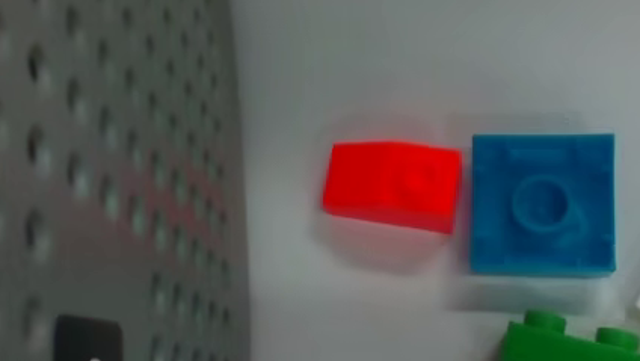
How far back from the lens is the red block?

21.1 cm from the camera.

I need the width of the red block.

My estimate is 2.1 cm.

